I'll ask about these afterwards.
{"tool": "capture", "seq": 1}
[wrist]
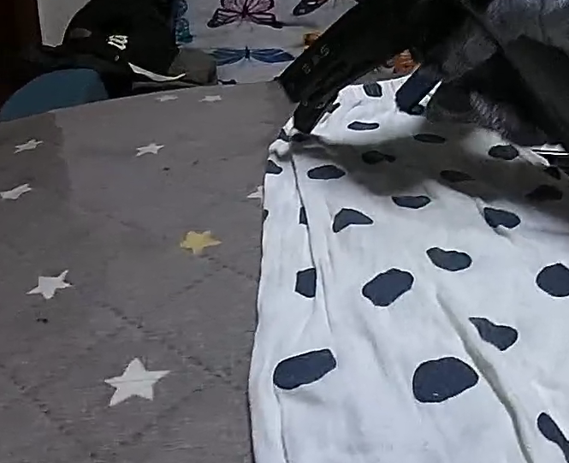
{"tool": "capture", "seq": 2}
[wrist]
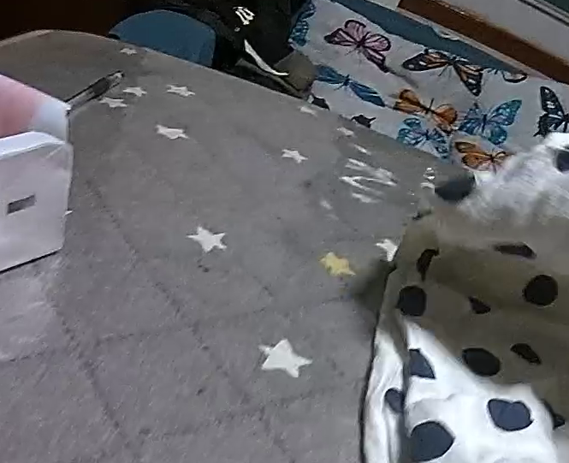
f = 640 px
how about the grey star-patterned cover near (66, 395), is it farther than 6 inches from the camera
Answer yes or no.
yes
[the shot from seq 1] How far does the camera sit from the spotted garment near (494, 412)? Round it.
Looks like 7 inches.
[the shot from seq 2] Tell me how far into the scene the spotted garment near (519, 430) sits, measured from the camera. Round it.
About 10 inches.
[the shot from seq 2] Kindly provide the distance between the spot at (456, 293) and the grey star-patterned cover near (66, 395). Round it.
Approximately 8 inches.
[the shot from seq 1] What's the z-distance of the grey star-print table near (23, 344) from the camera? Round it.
Somewhere near 10 inches.
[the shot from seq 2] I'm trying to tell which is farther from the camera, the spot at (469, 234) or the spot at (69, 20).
I'd go with the spot at (69, 20).
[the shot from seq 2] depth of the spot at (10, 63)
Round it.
I'd say 21 inches.
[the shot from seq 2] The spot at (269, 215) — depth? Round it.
Its depth is about 16 inches.
